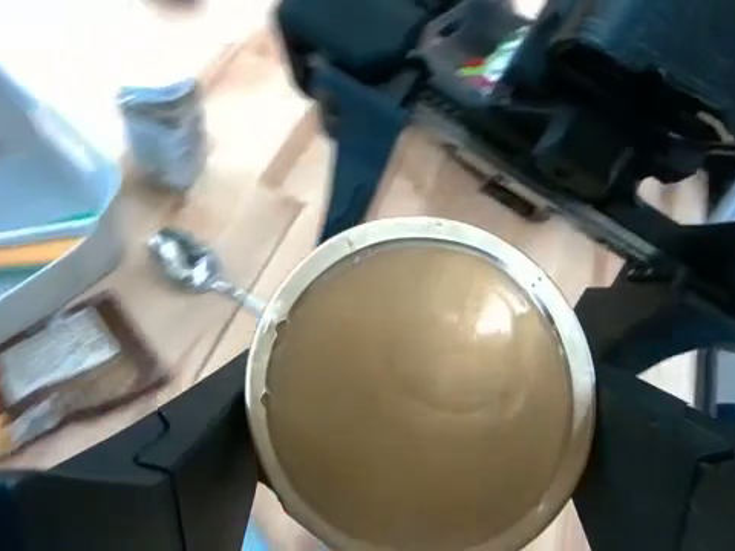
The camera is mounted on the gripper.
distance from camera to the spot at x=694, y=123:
0.119m.
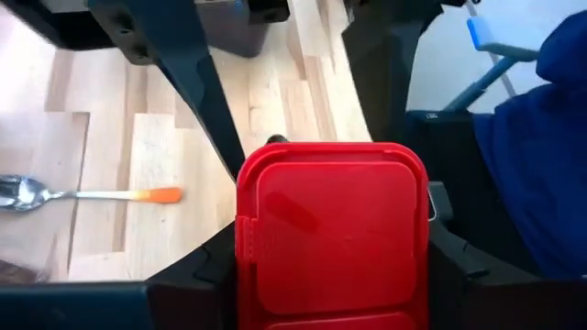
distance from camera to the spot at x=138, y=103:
0.345m.
